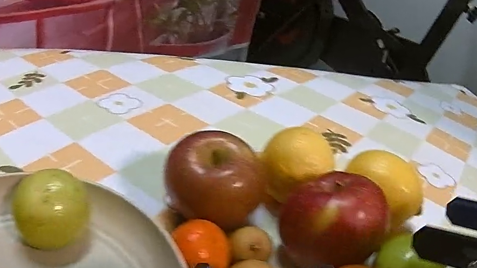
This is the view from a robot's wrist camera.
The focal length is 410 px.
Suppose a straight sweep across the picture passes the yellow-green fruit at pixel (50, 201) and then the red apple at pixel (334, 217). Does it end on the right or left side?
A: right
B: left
A
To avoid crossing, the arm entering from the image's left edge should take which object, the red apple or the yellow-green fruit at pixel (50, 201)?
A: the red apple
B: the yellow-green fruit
B
